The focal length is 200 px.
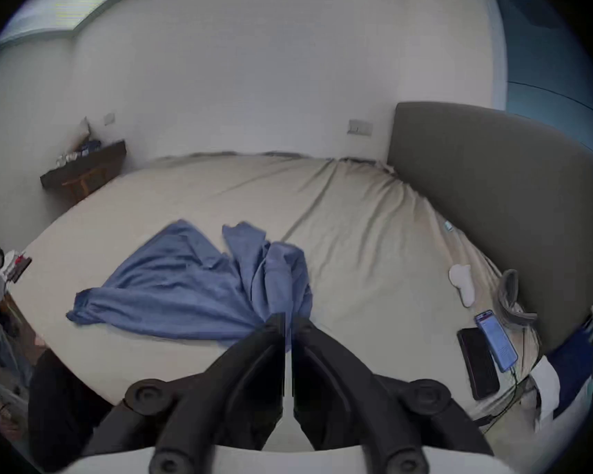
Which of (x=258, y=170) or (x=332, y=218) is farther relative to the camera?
(x=258, y=170)

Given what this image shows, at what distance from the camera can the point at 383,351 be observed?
276 millimetres

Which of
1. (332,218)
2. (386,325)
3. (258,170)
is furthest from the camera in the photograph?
(258,170)

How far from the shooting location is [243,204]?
0.668m

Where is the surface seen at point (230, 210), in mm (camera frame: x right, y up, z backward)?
(-220, 87, -624)

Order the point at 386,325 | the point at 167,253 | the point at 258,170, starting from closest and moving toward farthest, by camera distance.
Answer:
the point at 386,325 < the point at 167,253 < the point at 258,170

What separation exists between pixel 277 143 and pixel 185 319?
4.355 feet

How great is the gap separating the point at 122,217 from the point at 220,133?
1.004 meters

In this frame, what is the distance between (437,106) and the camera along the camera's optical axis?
665 mm

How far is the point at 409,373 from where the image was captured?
0.776 ft

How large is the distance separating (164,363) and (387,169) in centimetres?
145.1

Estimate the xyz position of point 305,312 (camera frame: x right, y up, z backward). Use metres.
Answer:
(0.017, -0.128, -0.320)

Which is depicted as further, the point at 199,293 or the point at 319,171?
the point at 319,171

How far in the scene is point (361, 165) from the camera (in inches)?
50.12

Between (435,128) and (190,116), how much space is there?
5.283ft

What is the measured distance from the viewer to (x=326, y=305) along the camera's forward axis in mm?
355

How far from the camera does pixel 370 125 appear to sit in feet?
4.015

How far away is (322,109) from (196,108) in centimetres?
92.9

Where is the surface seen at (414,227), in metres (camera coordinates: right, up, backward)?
(0.414, 0.031, -0.612)

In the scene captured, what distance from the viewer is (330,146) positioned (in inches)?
52.49

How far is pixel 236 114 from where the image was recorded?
3.896 ft

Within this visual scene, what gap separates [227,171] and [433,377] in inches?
44.45

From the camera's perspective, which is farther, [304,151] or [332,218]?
[304,151]
